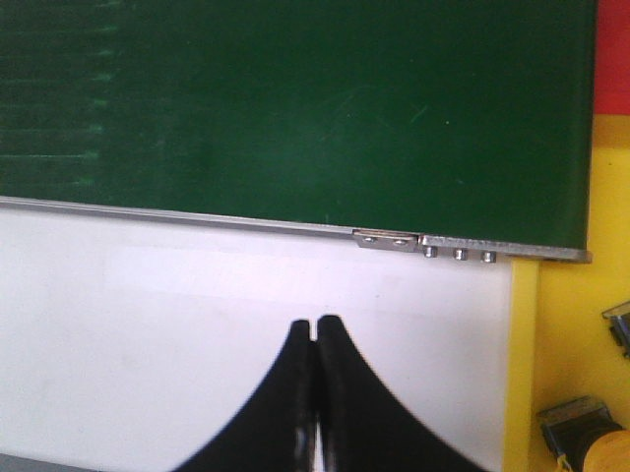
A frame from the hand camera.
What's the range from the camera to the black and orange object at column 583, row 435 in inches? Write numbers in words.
ten inches
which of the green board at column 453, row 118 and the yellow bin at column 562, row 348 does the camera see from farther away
the yellow bin
